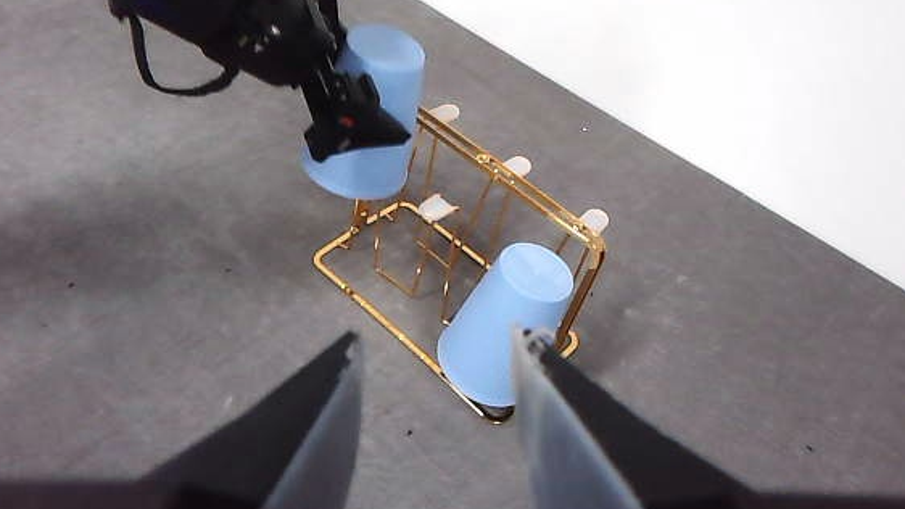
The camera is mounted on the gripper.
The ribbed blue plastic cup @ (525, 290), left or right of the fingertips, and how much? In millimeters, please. Right: 52 millimeters.
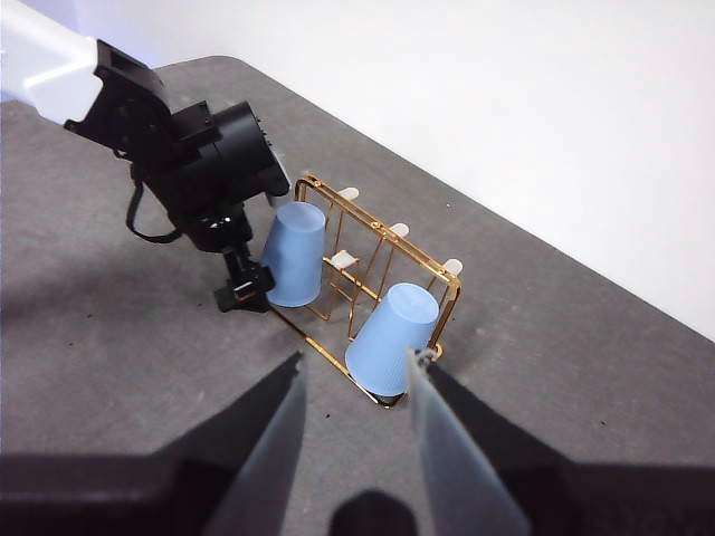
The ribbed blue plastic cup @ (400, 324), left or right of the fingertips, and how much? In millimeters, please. Right: 34 millimeters.
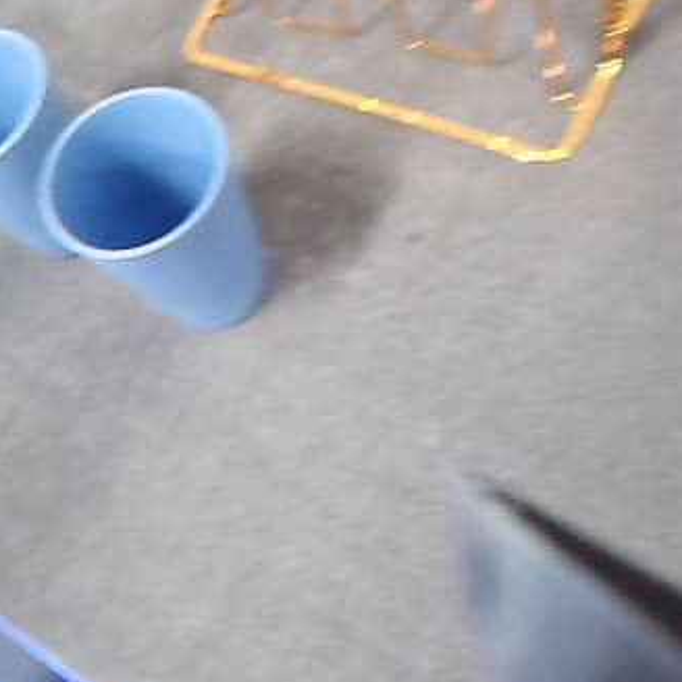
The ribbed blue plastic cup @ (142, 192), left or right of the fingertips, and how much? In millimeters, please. Left: 33 millimeters.
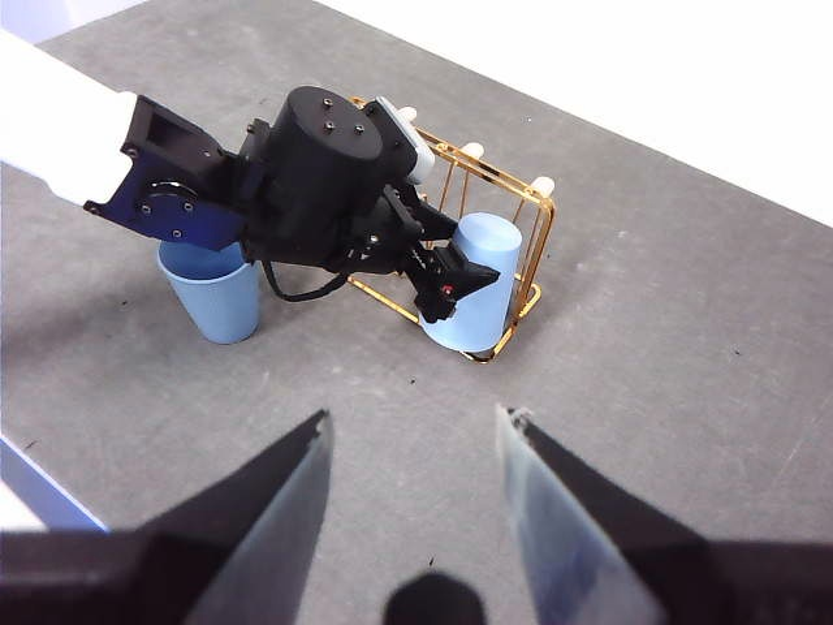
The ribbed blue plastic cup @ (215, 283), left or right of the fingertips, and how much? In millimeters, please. Left: 173 millimeters.
